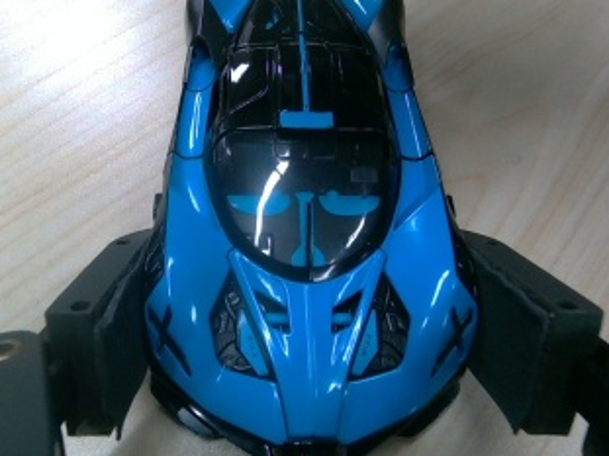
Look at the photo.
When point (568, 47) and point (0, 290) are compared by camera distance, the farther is point (568, 47).
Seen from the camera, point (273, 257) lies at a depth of 0.07 m.
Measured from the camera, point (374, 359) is 0.07 m away.
